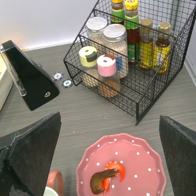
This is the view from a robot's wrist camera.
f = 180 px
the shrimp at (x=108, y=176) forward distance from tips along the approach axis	0.030 m
